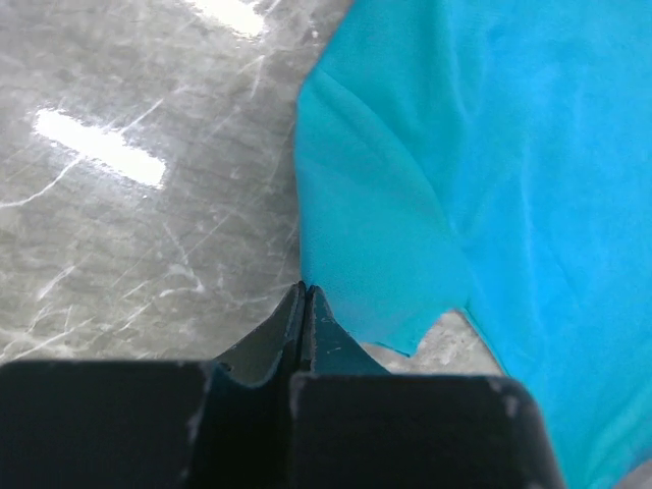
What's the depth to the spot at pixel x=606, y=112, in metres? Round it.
Along the camera's viewing axis, the spot at pixel x=606, y=112 is 0.25 m out.
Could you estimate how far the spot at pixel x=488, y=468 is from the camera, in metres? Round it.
In this image, the depth of the spot at pixel x=488, y=468 is roughly 0.03 m.
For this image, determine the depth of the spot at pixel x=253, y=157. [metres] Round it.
From the lens, the spot at pixel x=253, y=157 is about 0.21 m away.
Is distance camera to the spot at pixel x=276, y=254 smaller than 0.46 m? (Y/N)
Y
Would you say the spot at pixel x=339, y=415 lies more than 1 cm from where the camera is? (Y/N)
Y
